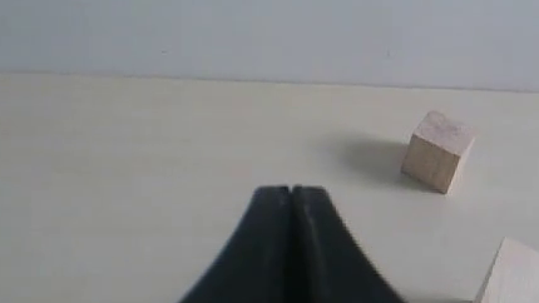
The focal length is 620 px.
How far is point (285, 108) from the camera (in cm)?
67.4
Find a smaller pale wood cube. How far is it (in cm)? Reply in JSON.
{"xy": [440, 140], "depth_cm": 58.2}
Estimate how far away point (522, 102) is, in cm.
73.7
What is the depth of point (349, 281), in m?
0.083
